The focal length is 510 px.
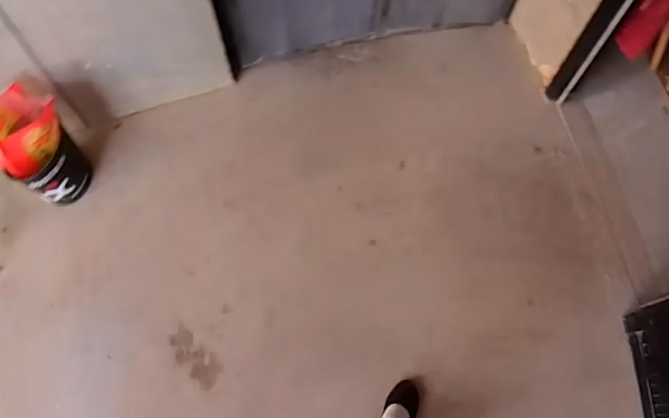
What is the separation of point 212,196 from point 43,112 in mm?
558

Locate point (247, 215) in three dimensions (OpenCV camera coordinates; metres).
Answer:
(-0.248, 0.018, 1.442)

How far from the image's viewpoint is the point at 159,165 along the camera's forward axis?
4.974 feet

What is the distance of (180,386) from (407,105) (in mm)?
1075

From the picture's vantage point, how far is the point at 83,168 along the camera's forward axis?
142.7 cm

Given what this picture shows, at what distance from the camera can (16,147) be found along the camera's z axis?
1.156m

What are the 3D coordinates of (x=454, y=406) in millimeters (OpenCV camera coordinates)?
(301, 513, 1227)

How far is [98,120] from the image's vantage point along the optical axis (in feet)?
4.903

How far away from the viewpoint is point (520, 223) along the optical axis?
4.670 feet

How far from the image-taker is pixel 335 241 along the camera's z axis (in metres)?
1.404

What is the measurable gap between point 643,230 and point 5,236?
2116 millimetres

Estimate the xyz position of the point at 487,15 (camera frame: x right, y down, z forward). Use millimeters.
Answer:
(503, -675, 1611)

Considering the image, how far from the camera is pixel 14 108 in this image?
1.194m

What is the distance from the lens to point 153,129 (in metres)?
1.584

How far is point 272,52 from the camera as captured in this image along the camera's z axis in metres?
1.591

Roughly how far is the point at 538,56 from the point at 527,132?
0.298 metres
